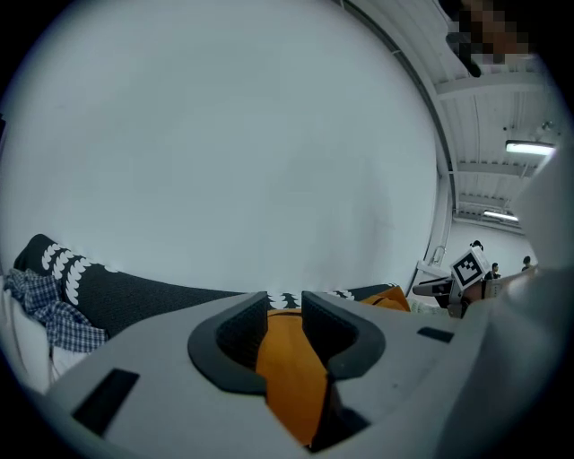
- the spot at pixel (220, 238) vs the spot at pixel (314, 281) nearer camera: The spot at pixel (220, 238).
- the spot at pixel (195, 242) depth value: 24.7 centimeters.
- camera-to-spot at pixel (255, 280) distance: 30.8 centimeters.
